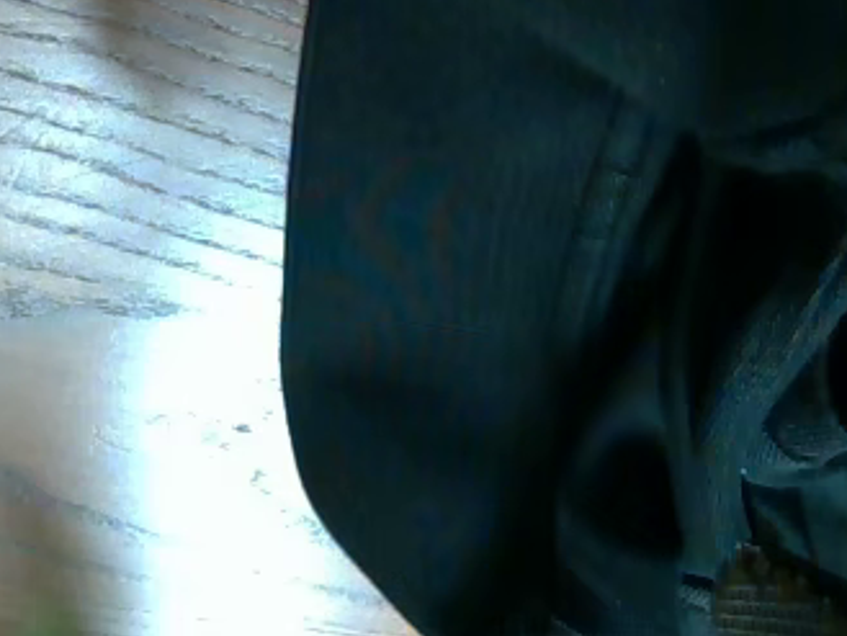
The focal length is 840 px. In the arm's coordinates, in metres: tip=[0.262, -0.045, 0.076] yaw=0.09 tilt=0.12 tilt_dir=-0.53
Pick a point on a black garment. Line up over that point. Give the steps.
Black garment: pixel (629, 397)
Spot straight below the gripper: (286, 242)
Gap right in the picture ≈ 0.064 m
Gap up in the picture ≈ -0.021 m
Picture right, in the arm's axes = (cos(yaw), sin(yaw)) = (cos(0.09), sin(0.09)) = (0.996, 0.090)
Picture up, in the arm's axes = (-sin(yaw), cos(yaw)) = (-0.090, 0.996)
Move = gap right × picture right + gap up × picture up = 0.064 × (0.996, 0.090) + (-0.021) × (-0.090, 0.996) = (0.066, -0.015) m
Goal = tip + move = (0.262, -0.045) + (0.066, -0.015) = (0.328, -0.060) m
Length of the move = √(0.066² + (-0.015)²) = 0.068 m
Already lined up (within 0.02 m)? 0.068 ≥ 0.02, so no
